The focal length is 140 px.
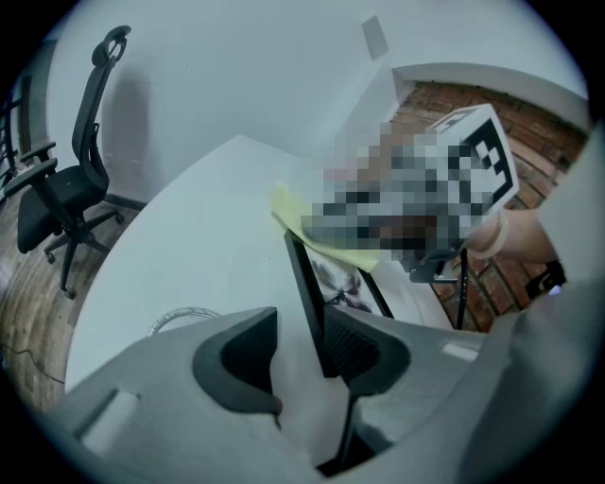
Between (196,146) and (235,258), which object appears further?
(196,146)

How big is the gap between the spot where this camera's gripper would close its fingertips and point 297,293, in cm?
2.2

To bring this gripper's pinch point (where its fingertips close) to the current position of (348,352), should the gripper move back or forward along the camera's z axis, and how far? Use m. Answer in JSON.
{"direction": "back", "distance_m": 0.036}

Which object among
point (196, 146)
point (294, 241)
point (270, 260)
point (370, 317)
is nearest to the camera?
point (370, 317)

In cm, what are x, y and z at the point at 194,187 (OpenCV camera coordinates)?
(-14.3, -7.0, 15.9)

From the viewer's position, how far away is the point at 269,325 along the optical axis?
97 mm

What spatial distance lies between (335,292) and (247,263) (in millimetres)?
92

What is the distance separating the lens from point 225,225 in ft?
0.473

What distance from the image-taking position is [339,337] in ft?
0.279

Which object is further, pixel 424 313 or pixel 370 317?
pixel 424 313

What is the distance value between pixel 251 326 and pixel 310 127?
0.830 m

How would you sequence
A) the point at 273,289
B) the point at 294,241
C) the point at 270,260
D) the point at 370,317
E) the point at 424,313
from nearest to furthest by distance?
the point at 370,317 < the point at 273,289 < the point at 270,260 < the point at 294,241 < the point at 424,313

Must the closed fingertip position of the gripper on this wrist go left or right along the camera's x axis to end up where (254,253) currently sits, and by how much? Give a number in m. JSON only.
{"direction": "left", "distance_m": 0.054}

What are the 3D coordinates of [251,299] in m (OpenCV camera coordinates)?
(-0.039, 0.048, 0.106)

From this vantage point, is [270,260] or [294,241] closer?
[270,260]

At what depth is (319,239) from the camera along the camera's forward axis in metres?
0.158

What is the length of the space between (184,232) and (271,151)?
50.0cm

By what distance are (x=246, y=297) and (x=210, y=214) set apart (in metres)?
0.103

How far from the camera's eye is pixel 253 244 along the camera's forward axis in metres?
0.146

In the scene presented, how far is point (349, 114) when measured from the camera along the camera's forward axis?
53.2 centimetres

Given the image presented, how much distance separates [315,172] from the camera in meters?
0.552

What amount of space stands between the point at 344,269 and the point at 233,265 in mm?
126

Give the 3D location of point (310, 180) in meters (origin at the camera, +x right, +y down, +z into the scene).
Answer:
(0.030, -0.189, 0.433)

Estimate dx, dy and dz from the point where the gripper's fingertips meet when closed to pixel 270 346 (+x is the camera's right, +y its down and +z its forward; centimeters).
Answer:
(-3.2, 3.2, -1.3)

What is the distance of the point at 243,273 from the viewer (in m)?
0.118

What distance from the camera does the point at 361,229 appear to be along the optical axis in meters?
0.121

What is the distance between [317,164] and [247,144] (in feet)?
1.282
